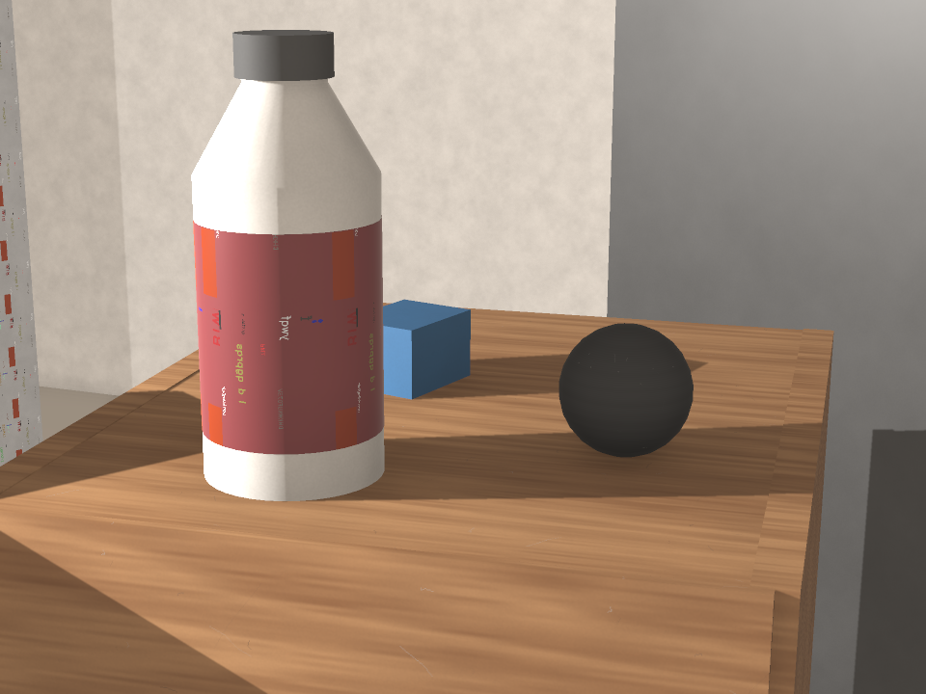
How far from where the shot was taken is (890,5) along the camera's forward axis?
2.708ft

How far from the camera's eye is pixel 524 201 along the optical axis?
3.763m

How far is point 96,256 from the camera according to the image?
424.2cm

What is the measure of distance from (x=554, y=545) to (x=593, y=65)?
3284 millimetres

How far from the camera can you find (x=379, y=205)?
464 mm

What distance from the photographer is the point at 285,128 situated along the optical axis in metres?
0.443

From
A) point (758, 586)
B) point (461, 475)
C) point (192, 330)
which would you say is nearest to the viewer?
point (758, 586)

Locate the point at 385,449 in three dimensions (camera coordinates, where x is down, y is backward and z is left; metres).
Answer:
(0.034, -0.510, 0.026)

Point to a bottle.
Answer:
(288, 281)

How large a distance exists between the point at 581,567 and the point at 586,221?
3.335 m

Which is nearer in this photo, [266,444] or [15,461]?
[266,444]

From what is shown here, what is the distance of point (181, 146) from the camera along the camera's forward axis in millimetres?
4063

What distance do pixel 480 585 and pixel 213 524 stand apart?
0.083m

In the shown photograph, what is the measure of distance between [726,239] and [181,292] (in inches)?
133.00

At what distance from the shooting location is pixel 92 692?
0.461 metres

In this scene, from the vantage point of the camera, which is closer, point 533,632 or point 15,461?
point 533,632

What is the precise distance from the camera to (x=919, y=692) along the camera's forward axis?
892 mm

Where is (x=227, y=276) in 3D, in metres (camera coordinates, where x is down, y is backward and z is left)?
(-0.021, -0.449, 0.069)
